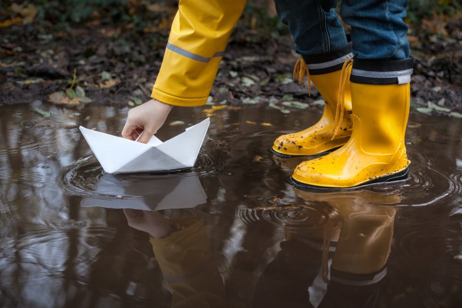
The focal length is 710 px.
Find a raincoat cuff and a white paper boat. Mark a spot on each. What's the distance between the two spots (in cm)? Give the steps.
Raincoat cuff: pixel (177, 99), depth ≈ 107.8 cm
White paper boat: pixel (148, 151), depth ≈ 112.7 cm
Gap in the image plane ≈ 9.3 cm
Depth gap = 112.7 - 107.8 = 4.9 cm
Total distance = sqrt(gap in the image plane^2 + depth gap^2) = sqrt(9.3^2 + 4.9^2) = 10.5 cm
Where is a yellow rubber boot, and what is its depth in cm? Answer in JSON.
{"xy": [367, 137], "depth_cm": 115.3}
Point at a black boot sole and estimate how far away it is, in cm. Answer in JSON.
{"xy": [374, 181], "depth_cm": 116.3}
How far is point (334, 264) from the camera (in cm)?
92.6
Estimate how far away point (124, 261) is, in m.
0.913
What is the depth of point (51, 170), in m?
1.171
